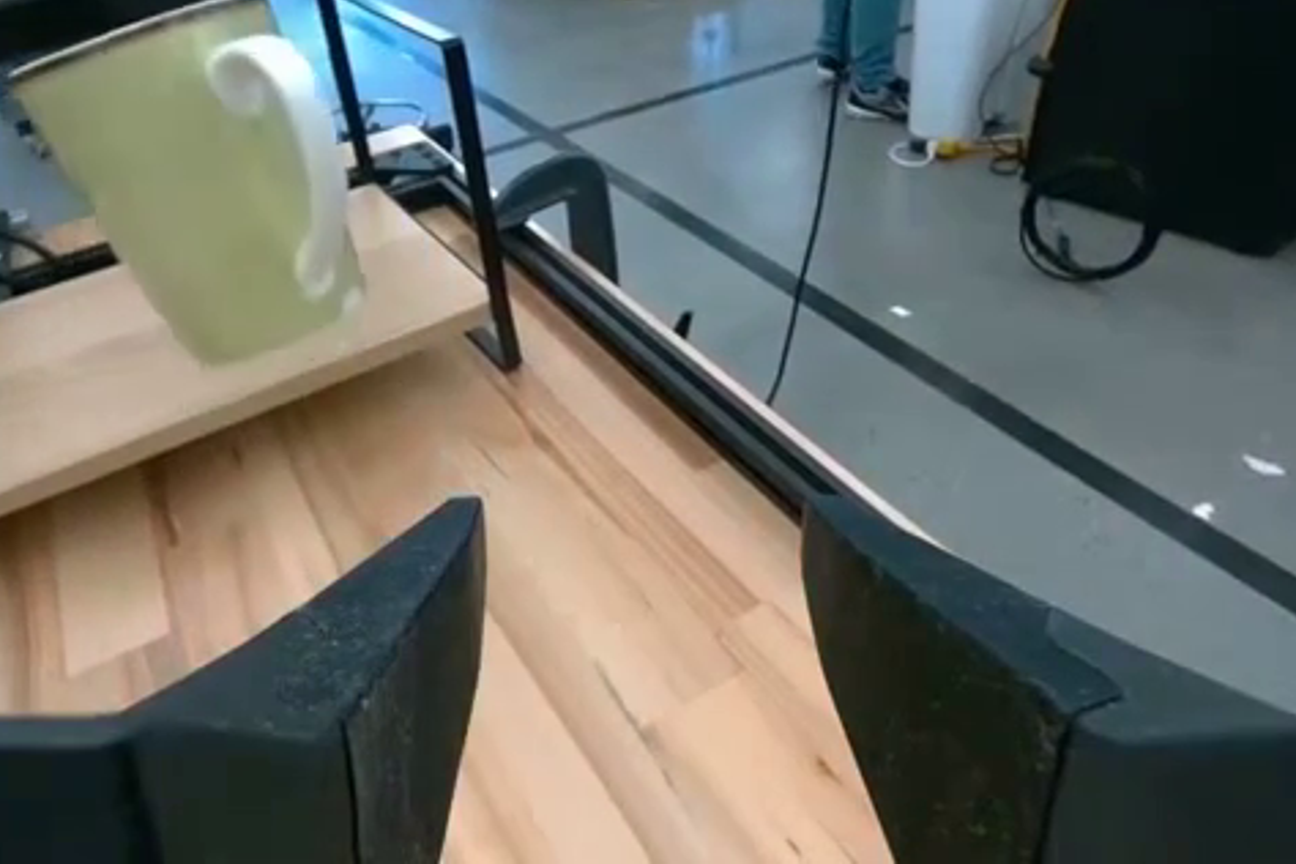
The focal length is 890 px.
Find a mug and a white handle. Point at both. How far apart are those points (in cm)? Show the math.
Mug: at (179, 113), depth ≈ 29.0 cm
White handle: at (258, 69), depth ≈ 29.1 cm
Offset in the image plane ≈ 3.0 cm
Depth offset = 29.1 - 29.0 = 0.1 cm
Total distance = √(offset in the image plane² + depth offset²) = √(3.0² + 0.1²) = 3.0 cm
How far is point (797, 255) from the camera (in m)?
2.167
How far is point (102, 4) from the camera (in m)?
0.347
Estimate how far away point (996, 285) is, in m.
1.977
